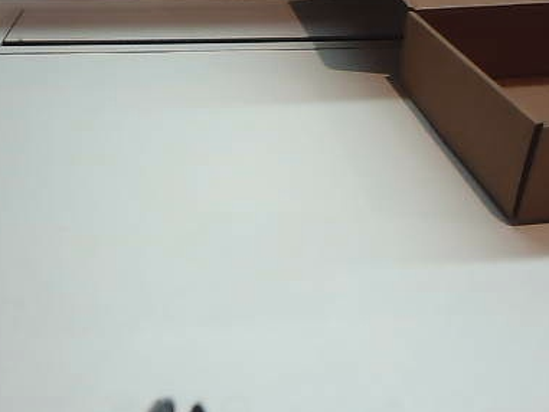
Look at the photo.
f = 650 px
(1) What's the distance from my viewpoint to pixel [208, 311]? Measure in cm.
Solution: ~31.6 cm
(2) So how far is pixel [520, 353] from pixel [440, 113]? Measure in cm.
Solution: ~19.9 cm
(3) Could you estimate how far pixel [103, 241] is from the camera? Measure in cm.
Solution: ~35.7 cm
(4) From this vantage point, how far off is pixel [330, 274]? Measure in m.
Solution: ~0.340 m
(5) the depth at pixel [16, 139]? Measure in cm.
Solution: ~44.3 cm
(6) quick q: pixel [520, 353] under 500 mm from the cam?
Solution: yep
